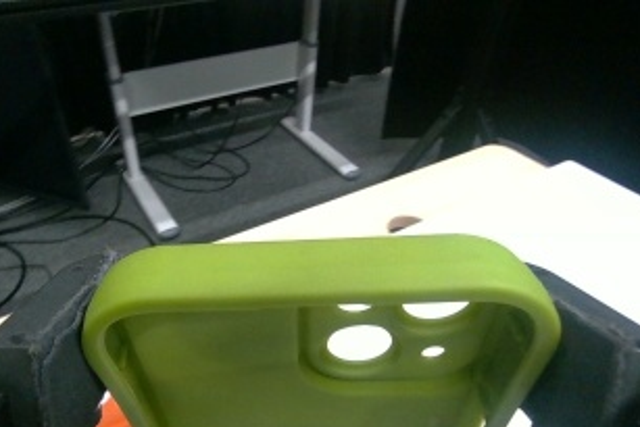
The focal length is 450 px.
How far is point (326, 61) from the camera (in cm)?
233.0
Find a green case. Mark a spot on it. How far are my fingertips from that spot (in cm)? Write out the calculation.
Where the fingertips would meet: at (299, 280), depth ≈ 11.4 cm
Green case: at (272, 419), depth ≈ 9.7 cm
Forward = object depth − fingertip depth = 9.7 − 11.4 = -1.7 cm
Right of the fingertips ≈ -0.7 cm
Down from the fingertips ≈ 2.9 cm
Total distance = √(forward² + right² + down²) = √((-1.7)² + (-0.7)² + 2.9²) = 3.4 cm
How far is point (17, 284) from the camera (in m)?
1.361
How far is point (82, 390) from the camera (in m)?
0.079
